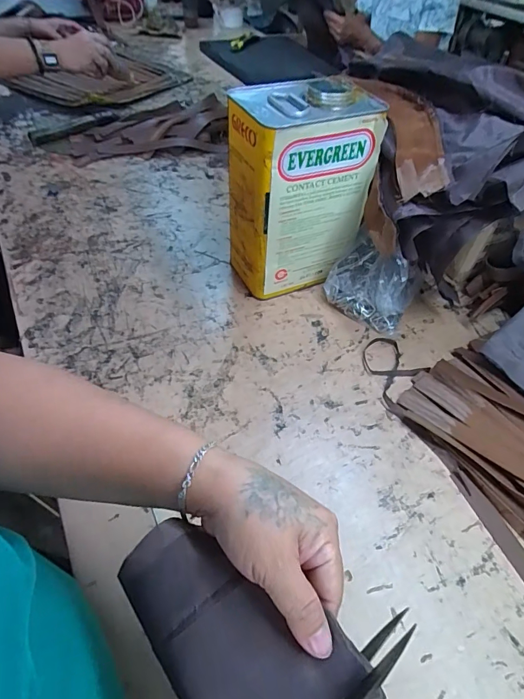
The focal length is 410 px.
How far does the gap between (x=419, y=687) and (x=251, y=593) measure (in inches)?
7.38

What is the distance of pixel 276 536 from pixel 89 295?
17.70 inches

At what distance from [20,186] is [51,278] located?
0.260m

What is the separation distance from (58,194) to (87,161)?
11.8 centimetres

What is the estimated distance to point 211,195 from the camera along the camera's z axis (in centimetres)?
73.1

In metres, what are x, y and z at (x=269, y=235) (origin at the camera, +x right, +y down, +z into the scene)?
(0.010, -0.136, 0.488)

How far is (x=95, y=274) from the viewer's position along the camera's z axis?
1.917 feet

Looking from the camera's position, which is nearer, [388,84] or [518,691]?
[518,691]

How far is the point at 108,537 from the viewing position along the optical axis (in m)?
0.364

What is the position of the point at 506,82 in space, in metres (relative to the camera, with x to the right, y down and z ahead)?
(0.271, -0.295, 0.450)

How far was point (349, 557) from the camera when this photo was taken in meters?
0.362

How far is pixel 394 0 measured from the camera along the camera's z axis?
3.801 ft

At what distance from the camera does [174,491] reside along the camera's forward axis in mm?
238

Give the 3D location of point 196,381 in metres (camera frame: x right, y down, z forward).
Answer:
(-0.075, 0.037, 0.477)

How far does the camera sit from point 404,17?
3.781ft

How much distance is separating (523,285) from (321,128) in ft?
1.186

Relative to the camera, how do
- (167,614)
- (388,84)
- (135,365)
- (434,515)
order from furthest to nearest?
(388,84) > (135,365) > (434,515) > (167,614)

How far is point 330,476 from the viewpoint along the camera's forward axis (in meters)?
0.410

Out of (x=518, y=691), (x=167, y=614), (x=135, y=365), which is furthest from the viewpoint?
(x=135, y=365)

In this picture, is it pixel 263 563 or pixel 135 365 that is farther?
pixel 135 365

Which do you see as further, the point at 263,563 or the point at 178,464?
the point at 178,464

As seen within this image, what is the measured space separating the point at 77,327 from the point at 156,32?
4.279 ft

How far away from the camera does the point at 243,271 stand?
0.568 metres
